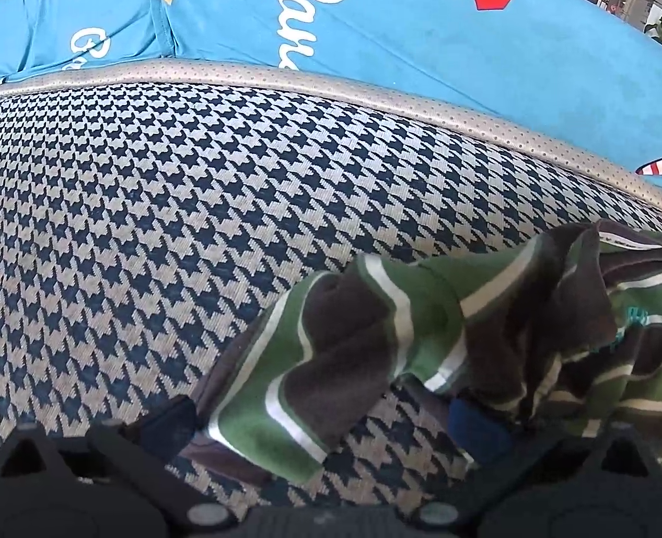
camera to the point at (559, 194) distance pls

Approx. 29.3 centimeters.

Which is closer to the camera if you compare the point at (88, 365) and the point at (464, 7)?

The point at (88, 365).

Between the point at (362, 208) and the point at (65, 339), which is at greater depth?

The point at (362, 208).

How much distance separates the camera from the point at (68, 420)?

Approx. 16.3 centimeters.

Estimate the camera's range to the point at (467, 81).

Approx. 33.2 centimeters.

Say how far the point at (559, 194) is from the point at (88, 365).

Approx. 37.2 centimeters.

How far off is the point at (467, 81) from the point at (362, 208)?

Approx. 19.7 centimeters.

